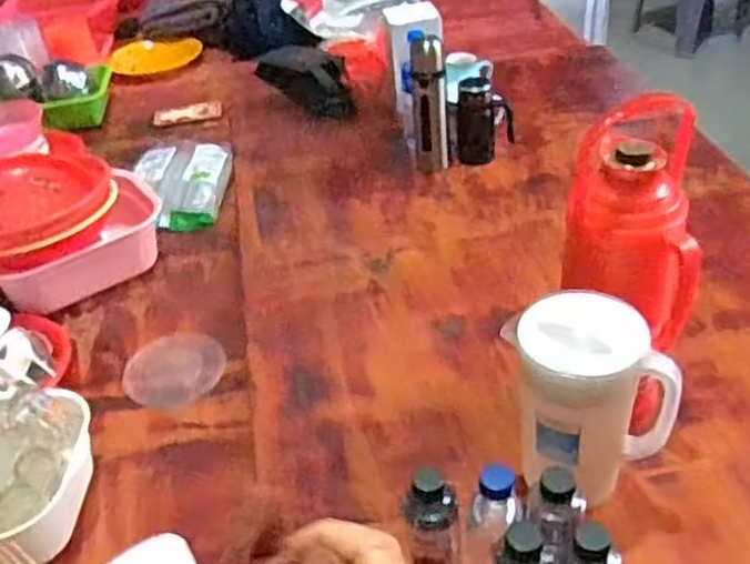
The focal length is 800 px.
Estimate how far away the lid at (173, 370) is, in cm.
117.1
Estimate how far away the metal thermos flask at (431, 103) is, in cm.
145.2
